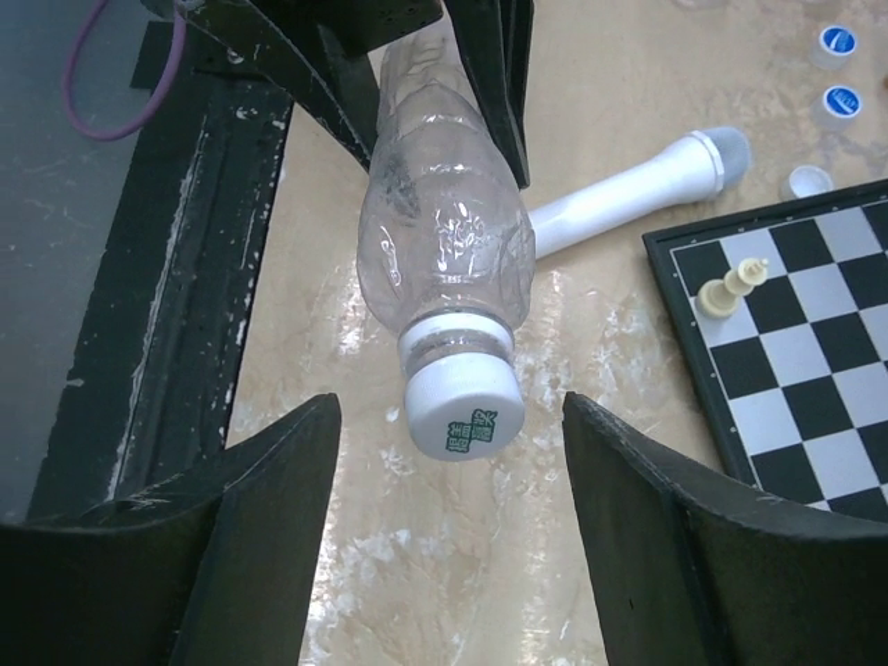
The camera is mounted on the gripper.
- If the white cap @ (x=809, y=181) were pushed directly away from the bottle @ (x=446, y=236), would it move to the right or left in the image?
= right
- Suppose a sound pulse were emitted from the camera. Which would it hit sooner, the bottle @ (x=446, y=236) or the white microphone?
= the bottle
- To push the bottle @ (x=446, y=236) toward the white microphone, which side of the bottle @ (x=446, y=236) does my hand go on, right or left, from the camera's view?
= left
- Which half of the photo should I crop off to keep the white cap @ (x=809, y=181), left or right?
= left
